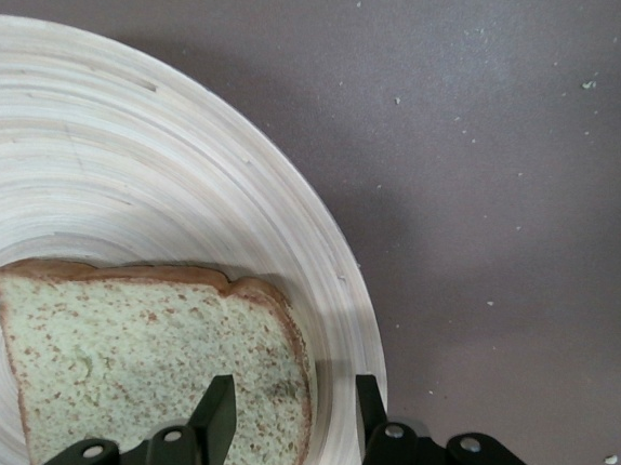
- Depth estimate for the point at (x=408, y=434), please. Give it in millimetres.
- approx. 112 millimetres
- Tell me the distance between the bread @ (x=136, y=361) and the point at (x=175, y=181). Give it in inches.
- approx. 3.1 inches
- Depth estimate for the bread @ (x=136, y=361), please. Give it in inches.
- approx. 6.9 inches
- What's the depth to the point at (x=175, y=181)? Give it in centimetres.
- approx. 16.9 centimetres
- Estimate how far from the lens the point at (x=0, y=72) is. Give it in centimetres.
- approx. 16.1 centimetres
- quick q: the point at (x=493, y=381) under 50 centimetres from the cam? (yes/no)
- yes
